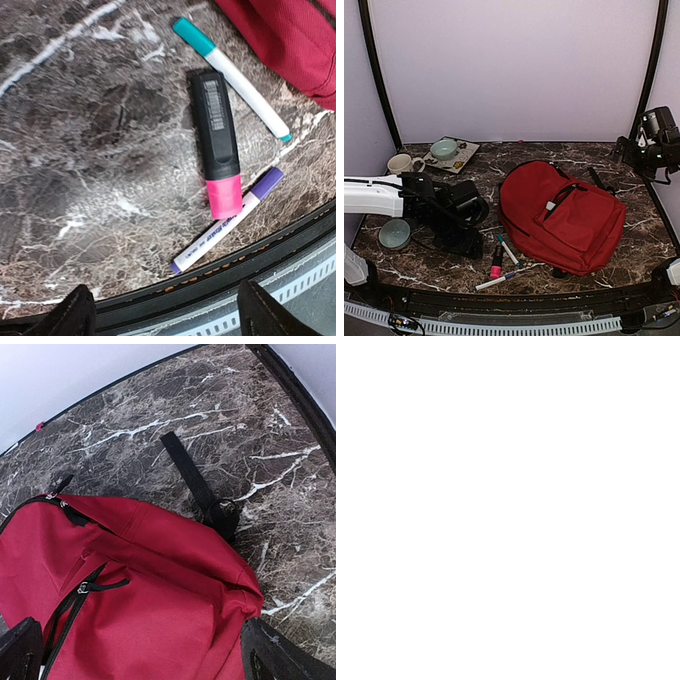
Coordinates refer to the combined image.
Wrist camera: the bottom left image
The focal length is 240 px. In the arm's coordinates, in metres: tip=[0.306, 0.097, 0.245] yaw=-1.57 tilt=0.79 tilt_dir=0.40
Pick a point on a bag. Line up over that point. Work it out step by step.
Bag: pixel (154, 610)
Where the gripper would land: (194, 601)
Offset right in the picture ≈ -0.042 m
Offset up in the picture ≈ -0.010 m
Picture right, in the arm's axes = (cos(yaw), sin(yaw)) = (cos(-1.57), sin(-1.57)) = (0.001, -1.000)
Picture up, in the arm's axes = (-sin(yaw), cos(yaw)) = (1.000, 0.001)
Move = offset right × picture right + offset up × picture up = -0.042 × (0.001, -1.000) + (-0.010) × (1.000, 0.001) = (-0.010, 0.042) m
Goal = tip + move = (0.306, 0.097) + (-0.010, 0.042) = (0.296, 0.139) m
Length of the move = √((-0.010)² + 0.042²) = 0.043 m
Lined up before the move (within 0.02 m)? 0.043 ≥ 0.02, so no
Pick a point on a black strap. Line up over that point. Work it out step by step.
Black strap: pixel (192, 477)
Where the gripper would land: (194, 601)
Offset right in the picture ≈ -0.010 m
Offset up in the picture ≈ 0.168 m
Picture right, in the arm's axes = (cos(yaw), sin(yaw)) = (cos(-1.57), sin(-1.57)) = (0.001, -1.000)
Picture up, in the arm's axes = (-sin(yaw), cos(yaw)) = (1.000, 0.001)
Move = offset right × picture right + offset up × picture up = -0.010 × (0.001, -1.000) + 0.168 × (1.000, 0.001) = (0.168, 0.010) m
Goal = tip + move = (0.306, 0.097) + (0.168, 0.010) = (0.474, 0.107) m
Length of the move = √(0.168² + 0.010²) = 0.168 m
Lined up before the move (within 0.02 m)? 0.168 ≥ 0.02, so no
